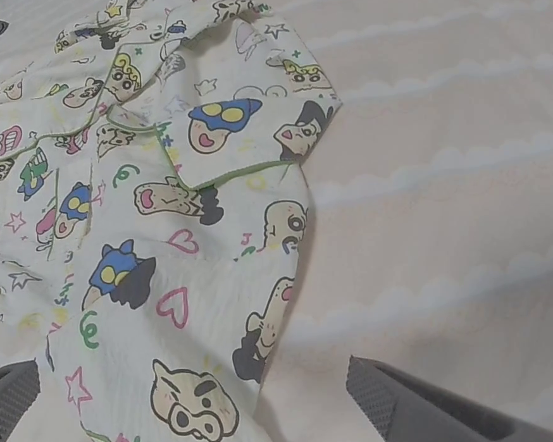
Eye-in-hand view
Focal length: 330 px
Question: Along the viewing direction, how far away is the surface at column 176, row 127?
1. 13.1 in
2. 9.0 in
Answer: 2.

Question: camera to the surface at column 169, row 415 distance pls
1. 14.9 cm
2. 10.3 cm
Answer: 1.

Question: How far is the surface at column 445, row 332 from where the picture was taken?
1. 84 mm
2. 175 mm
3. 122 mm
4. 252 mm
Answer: 2.

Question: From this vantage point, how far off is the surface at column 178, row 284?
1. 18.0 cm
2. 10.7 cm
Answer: 1.

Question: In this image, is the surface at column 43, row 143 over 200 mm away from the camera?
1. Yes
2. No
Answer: 1.

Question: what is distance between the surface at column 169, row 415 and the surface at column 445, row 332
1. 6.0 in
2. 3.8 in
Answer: 1.

